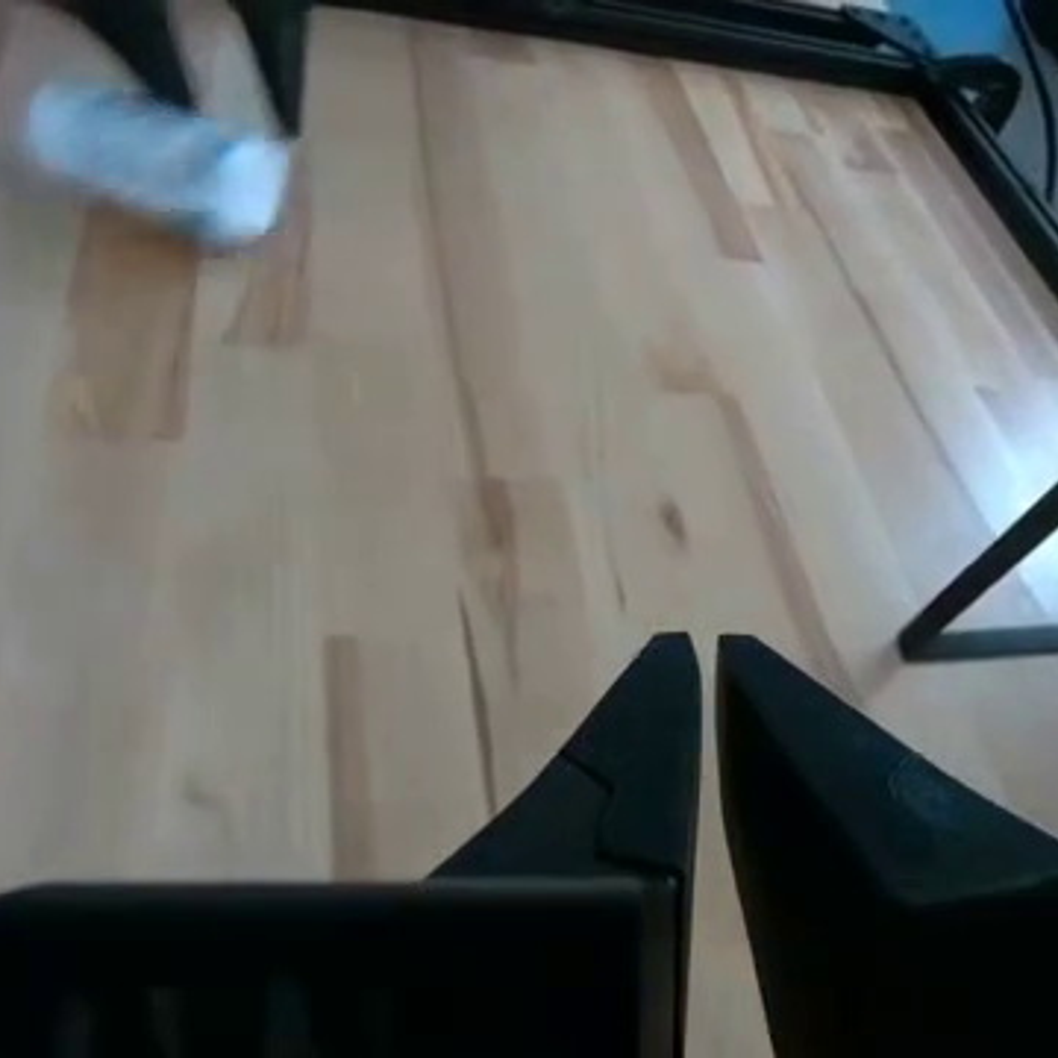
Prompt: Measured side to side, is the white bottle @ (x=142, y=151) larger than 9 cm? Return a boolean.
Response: False

